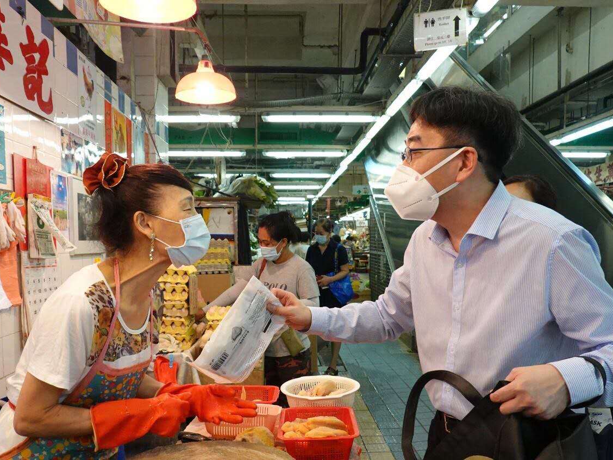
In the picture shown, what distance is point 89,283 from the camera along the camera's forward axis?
67.7 inches

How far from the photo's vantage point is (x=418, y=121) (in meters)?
1.82

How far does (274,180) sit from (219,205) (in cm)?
1405

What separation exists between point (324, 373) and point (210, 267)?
261 centimetres

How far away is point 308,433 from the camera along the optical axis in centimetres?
215

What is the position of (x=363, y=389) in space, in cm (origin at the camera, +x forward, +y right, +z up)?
(636, 77, -218)

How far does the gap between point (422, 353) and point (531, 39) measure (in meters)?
11.4

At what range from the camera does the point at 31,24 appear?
10.2 ft

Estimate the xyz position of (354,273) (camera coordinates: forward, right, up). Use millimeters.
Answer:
(13663, 1400, -1288)

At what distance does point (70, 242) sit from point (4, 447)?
227 centimetres

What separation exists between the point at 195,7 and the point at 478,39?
5436mm

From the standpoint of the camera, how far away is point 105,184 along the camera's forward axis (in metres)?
1.96

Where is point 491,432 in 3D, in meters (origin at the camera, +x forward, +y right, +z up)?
(1.33, 0.52, -0.57)

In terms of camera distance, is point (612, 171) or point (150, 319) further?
point (612, 171)

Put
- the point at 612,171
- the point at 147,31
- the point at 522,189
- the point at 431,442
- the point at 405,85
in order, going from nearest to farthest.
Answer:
the point at 431,442 → the point at 522,189 → the point at 147,31 → the point at 405,85 → the point at 612,171

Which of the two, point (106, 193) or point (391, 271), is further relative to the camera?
point (391, 271)

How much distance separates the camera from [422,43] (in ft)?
17.0

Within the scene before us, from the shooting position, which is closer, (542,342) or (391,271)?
(542,342)

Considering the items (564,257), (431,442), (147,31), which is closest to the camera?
(564,257)

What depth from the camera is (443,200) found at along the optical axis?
1.80 meters

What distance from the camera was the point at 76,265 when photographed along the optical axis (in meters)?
3.90

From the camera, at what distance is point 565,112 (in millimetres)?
10103

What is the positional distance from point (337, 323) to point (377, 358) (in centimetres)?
614
